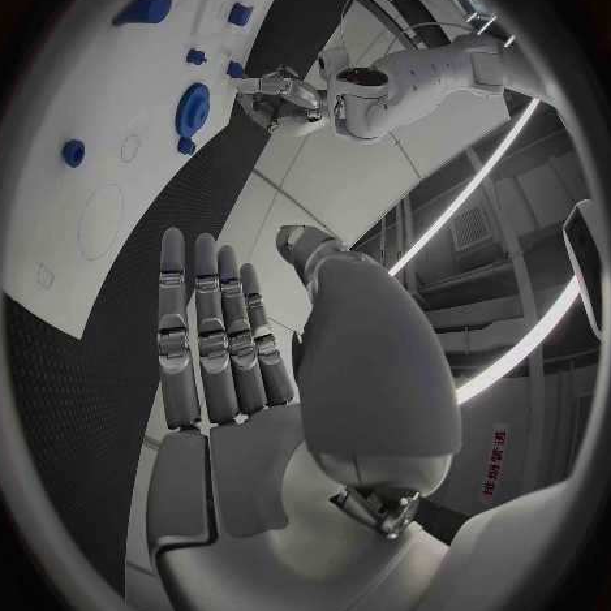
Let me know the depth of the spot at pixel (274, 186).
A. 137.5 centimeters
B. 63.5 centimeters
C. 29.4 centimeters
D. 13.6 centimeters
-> A. 137.5 centimeters
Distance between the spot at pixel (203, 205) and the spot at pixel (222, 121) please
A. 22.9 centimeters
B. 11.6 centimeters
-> A. 22.9 centimeters
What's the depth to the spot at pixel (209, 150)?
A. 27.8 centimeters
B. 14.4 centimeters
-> A. 27.8 centimeters
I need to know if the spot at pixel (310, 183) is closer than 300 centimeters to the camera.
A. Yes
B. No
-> A. Yes
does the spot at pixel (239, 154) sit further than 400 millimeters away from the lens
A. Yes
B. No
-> A. Yes
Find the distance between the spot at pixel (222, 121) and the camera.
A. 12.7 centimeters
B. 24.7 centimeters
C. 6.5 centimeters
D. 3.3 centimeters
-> B. 24.7 centimeters
